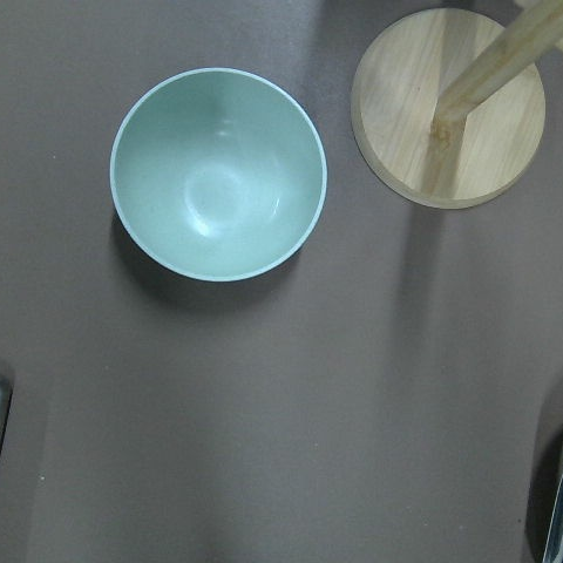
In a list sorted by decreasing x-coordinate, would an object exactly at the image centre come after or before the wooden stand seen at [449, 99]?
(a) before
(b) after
b
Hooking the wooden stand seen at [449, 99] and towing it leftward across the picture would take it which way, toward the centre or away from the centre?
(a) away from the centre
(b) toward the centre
b
